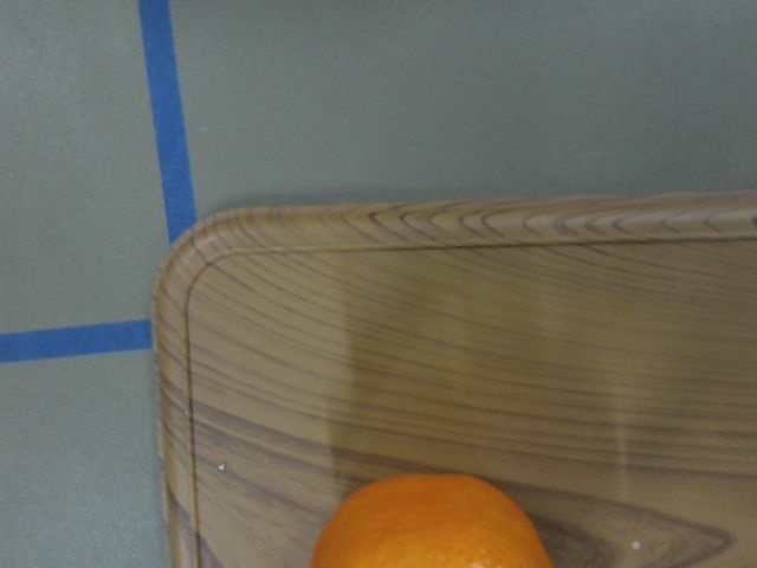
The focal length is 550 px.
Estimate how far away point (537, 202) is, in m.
0.172
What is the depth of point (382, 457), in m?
0.175
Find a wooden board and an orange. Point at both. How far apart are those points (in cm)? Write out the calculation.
Wooden board: at (556, 349), depth ≈ 17.1 cm
Orange: at (408, 520), depth ≈ 13.8 cm
Offset in the image plane ≈ 6.2 cm
Depth offset = 17.1 - 13.8 = 3.3 cm
Distance = √(offset in the image plane² + depth offset²) = √(6.2² + 3.3²) = 7.0 cm
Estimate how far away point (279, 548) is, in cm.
17.9
